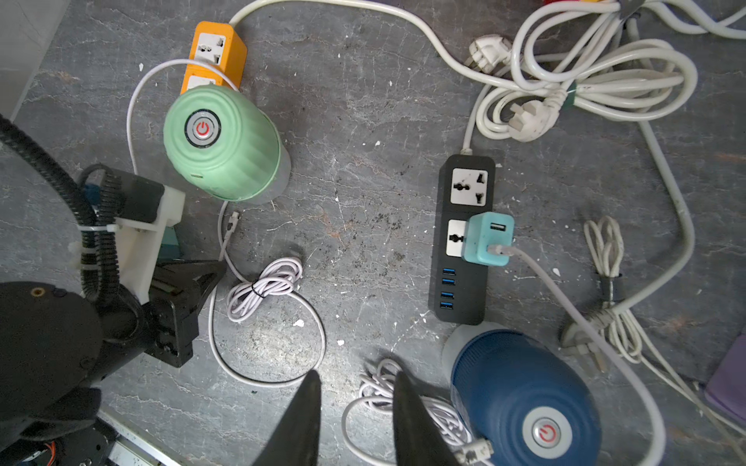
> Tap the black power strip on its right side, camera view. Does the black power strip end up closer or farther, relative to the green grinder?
closer
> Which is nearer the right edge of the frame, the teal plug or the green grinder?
the teal plug
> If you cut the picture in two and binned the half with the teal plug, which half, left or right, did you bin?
right
